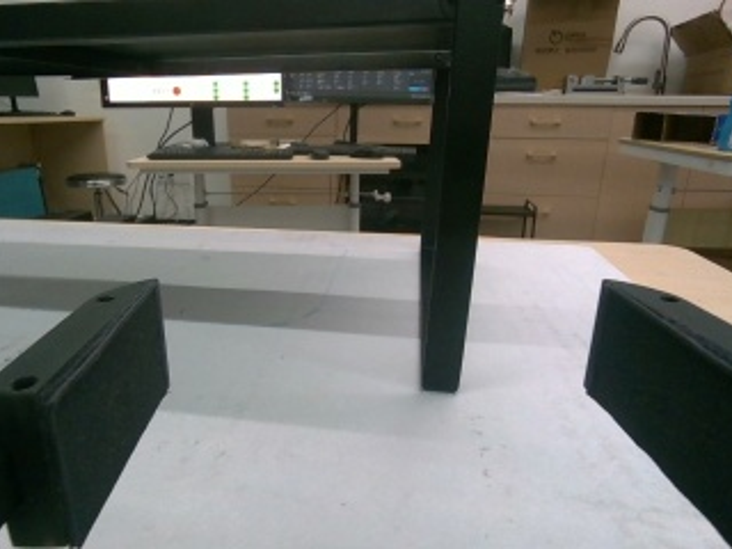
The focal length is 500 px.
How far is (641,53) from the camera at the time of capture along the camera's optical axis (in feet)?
8.599

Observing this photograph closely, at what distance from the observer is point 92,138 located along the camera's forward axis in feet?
10.788

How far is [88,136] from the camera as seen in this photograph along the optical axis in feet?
10.810

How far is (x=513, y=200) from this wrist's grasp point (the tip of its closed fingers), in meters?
2.495

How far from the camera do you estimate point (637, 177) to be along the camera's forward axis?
230.6 centimetres

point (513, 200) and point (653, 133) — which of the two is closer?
point (653, 133)

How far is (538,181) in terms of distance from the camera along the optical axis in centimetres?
241.9

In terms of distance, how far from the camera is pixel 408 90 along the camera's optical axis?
70.71 inches

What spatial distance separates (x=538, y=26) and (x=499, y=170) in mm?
738

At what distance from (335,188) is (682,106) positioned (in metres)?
1.548

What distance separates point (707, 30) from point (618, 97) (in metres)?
0.440

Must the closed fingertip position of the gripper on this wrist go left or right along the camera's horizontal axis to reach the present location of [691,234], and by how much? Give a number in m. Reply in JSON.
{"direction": "right", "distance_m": 1.183}

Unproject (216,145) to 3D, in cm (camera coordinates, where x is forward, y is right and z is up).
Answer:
(180.4, -55.5, 47.8)

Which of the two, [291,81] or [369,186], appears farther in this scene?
[369,186]

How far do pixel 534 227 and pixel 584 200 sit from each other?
0.248 meters

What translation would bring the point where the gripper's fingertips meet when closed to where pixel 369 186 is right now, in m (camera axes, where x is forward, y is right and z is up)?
(2.345, 0.012, 0.439)

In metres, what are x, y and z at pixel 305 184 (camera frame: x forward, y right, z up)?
(2.545, -0.315, 0.464)

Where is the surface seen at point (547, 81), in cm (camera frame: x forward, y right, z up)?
(255.0, 90.0, 96.5)

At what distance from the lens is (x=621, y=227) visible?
2.378 meters

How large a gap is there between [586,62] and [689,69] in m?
0.495

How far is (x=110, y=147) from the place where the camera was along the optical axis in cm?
327.8

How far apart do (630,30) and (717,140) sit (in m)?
1.386

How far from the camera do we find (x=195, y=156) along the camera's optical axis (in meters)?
1.547

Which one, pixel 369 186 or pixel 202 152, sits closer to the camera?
pixel 202 152
